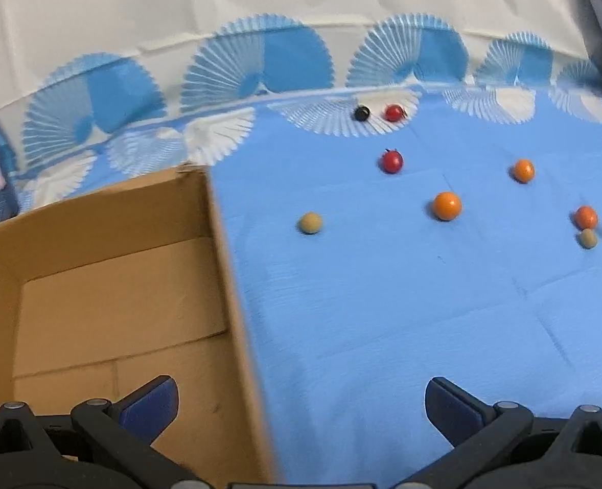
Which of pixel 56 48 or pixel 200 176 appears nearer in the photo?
pixel 200 176

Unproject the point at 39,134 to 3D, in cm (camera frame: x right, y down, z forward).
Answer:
(-45.0, -20.5, 52.5)

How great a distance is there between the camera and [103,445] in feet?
0.219

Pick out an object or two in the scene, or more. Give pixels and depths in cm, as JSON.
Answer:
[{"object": "blue cloth", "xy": [392, 305], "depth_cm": 40.0}]

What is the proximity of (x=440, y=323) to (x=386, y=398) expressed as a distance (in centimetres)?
10.6

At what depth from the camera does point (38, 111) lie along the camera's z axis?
19.76 inches

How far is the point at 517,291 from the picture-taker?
403mm

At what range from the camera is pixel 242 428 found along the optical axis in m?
0.296

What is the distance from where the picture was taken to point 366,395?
33.7 centimetres

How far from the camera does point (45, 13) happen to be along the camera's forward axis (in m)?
0.417

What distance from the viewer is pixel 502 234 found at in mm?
460

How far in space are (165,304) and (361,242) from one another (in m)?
0.238

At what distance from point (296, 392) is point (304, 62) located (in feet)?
1.772

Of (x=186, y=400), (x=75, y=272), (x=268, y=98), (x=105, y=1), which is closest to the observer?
(x=186, y=400)

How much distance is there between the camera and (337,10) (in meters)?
0.573

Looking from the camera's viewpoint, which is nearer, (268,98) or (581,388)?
(581,388)

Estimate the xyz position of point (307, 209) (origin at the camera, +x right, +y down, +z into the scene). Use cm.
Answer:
(0.9, -4.6, 49.1)

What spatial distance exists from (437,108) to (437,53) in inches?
5.27
